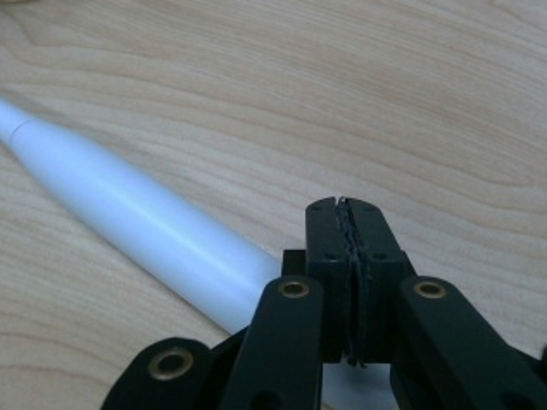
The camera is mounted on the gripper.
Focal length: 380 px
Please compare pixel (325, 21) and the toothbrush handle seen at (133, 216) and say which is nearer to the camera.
It looks like the toothbrush handle seen at (133, 216) is nearer.

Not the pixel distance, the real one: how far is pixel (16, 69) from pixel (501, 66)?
Somewhere around 21.5 cm.

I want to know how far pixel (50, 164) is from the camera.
It's roughly 14.2 cm from the lens.

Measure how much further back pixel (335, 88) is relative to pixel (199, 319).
3.4 cm behind.

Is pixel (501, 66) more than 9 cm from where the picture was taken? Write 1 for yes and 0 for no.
1

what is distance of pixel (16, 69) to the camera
17.8 cm from the camera.

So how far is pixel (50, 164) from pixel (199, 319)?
About 7.8 cm apart.

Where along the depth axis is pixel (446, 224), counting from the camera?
Estimated at 12.8 cm.

